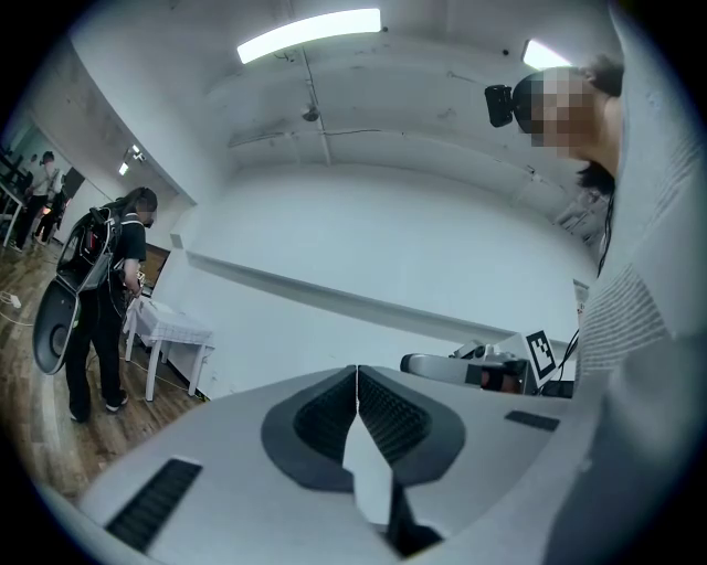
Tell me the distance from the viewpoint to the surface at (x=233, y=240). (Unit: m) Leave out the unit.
1.46
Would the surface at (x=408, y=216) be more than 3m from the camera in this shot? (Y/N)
N
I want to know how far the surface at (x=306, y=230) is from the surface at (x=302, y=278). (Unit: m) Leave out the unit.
0.46
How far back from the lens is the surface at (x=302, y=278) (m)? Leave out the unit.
1.24
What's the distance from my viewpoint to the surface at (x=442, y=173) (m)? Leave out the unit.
1.48
